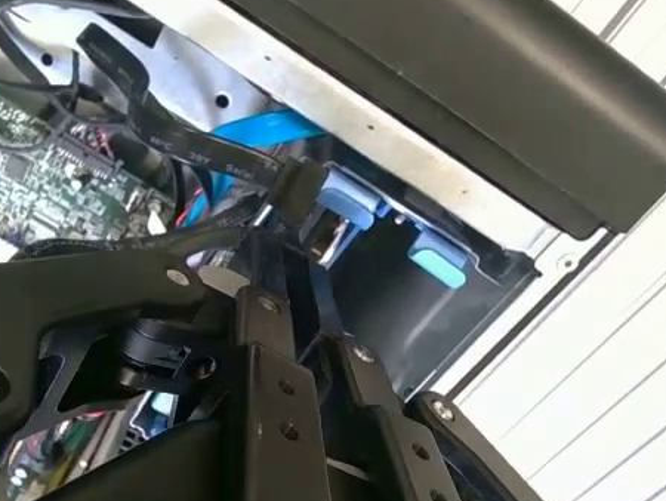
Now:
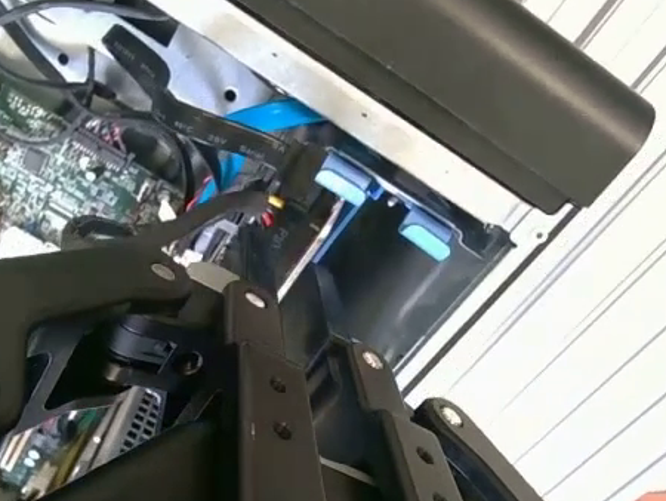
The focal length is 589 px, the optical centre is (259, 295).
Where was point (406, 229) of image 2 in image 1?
[416, 253]
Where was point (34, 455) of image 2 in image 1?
[21, 474]
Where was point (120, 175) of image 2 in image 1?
[108, 183]
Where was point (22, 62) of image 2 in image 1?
[2, 63]
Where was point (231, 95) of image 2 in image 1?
[223, 101]
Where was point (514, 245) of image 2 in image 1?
[539, 273]
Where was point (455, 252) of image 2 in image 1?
[470, 279]
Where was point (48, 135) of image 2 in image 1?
[31, 141]
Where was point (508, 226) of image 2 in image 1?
[533, 252]
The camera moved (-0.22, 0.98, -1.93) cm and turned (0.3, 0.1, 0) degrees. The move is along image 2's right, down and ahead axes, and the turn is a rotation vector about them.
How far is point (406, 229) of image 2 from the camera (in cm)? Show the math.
In image 1: (416, 253)
Lens distortion: small
With the camera's turn undone = (416, 253) rotated by (-0.3, -0.1, 0) degrees = (415, 256)
Parallax in y = 256 - 229 = 27 px
Pixels from centre = 256 - 295 = -39 px
Depth = (focal length × move down - pixels from centre × move ahead) / parallax = (589 × 0.98 - (-39) × (-1.93)) / 27 = (577.22 - 75.27) / 27 = 501.95 / 27 = 18.6 cm
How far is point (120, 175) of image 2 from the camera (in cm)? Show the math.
In image 1: (108, 183)
Lens distortion: small
With the camera's turn undone = (108, 183) rotated by (-0.3, -0.1, 0) degrees = (107, 186)
Parallax in x = 107 - 120 = -13 px
Pixels from centre = 107 - 259 = -152 px
Depth = (focal length × move right - pixels from centre × move ahead) / parallax = (589 × (-0.22) - (-152) × (-1.93)) / (-13) = (-129.58 - 293.36) / (-13) = -422.94 / (-13) = 32.5 cm
